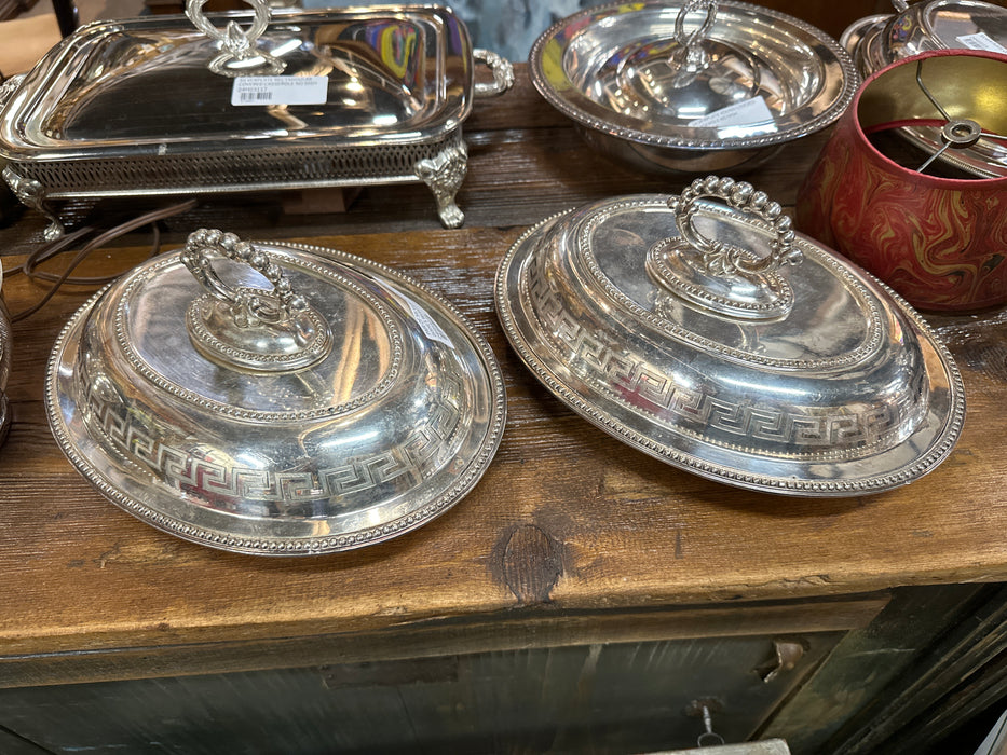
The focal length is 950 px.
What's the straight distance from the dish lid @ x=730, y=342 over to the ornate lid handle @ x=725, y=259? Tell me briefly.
As the crow flies, the dish lid @ x=730, y=342 to the ornate lid handle @ x=725, y=259 is 5.2 cm.
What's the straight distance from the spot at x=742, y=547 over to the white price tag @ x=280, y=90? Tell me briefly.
As the crow flies, the spot at x=742, y=547 to the white price tag @ x=280, y=90 is 44.9 cm.
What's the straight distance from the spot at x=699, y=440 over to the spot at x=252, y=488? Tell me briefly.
As the crow flies, the spot at x=699, y=440 to the spot at x=252, y=488 is 24.4 cm.
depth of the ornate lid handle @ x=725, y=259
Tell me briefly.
The camera is separated from the ornate lid handle @ x=725, y=259 by 55.2 cm.
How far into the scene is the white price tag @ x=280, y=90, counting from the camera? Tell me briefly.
From the viewpoint of this photo, the white price tag @ x=280, y=90 is 68.4 cm away.
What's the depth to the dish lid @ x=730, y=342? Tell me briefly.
The depth of the dish lid @ x=730, y=342 is 53.6 cm.
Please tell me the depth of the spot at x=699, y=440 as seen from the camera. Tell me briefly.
The spot at x=699, y=440 lies at roughly 52.9 cm from the camera.
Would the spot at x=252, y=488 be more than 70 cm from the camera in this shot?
no
